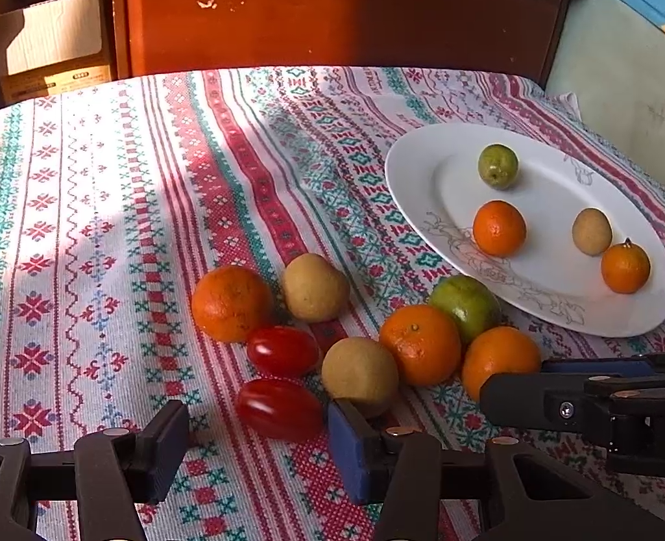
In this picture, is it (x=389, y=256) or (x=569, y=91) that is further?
(x=569, y=91)

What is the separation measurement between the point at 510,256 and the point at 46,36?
0.467m

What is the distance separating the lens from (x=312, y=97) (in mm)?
364

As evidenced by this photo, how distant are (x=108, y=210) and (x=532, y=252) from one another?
237 mm

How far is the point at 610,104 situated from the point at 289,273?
1.413ft

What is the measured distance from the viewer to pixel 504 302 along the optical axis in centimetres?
23.0

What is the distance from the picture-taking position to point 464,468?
0.303ft

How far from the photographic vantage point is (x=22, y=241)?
211mm

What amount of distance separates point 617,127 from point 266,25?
1.186 feet

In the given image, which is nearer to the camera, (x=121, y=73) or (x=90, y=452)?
(x=90, y=452)

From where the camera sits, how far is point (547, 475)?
3.12 inches

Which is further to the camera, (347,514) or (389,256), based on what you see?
(389,256)

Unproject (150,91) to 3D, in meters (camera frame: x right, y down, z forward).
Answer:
(-0.129, -0.133, 0.322)

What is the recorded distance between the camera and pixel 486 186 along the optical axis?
1.007 ft

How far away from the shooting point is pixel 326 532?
14.1 centimetres

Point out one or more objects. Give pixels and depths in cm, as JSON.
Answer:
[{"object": "white plate", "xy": [447, 150], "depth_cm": 32.5}, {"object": "wooden cabinet", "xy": [324, 0], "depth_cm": 36.2}, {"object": "kiwi", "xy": [359, 375], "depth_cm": 16.5}, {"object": "patterned tablecloth", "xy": [52, 249], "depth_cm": 21.1}, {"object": "cardboard box", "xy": [52, 39], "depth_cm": 39.5}]

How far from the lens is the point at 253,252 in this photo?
232mm

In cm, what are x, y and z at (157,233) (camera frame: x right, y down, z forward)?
(-8.4, -1.8, 22.2)
